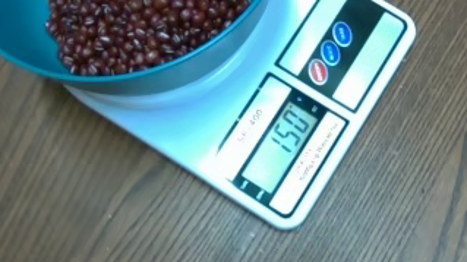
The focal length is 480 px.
(1) Is the display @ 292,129 narrow enough for gripper fingers that max out at 10 mm?
Solution: no
(2) Measured from the camera's view, what's the offset of the display @ 292,129 from the scale @ 255,126 in left/right, up/down and forward/back? (in millimetres) No need to be exact.
Solution: 21 mm to the right, 2 mm down, 1 mm back
